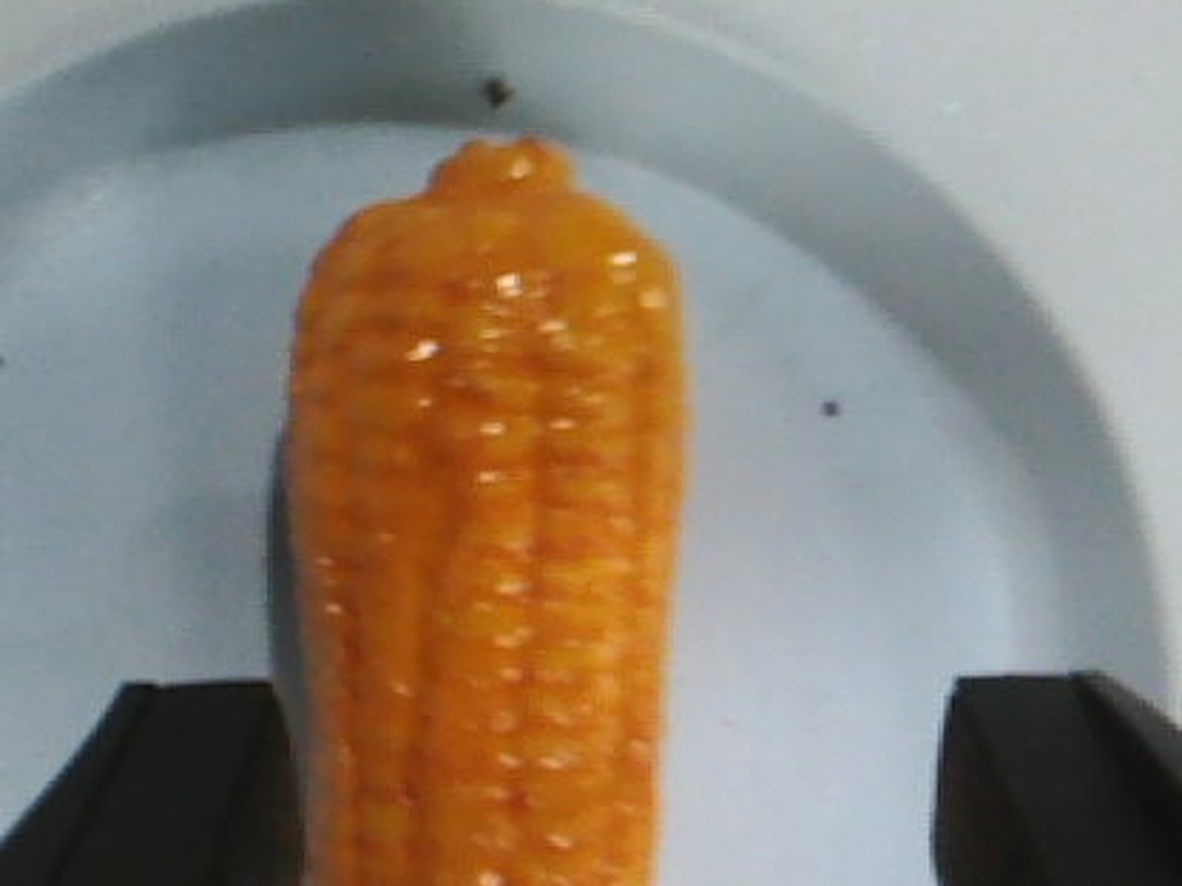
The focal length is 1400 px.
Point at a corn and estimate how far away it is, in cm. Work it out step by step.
Position in the image: (487, 413)
Opposite edges: (305, 631), (663, 631)
Size in pixels = 663 - 305 = 358 px
Real size ≈ 3.8 cm
Distance = focal length × real size / size in pixels = 1400 × 3.8 / 358 = 14.9 cm
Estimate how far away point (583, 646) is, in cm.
14.1
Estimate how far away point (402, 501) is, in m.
0.138
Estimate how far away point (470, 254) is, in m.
0.138
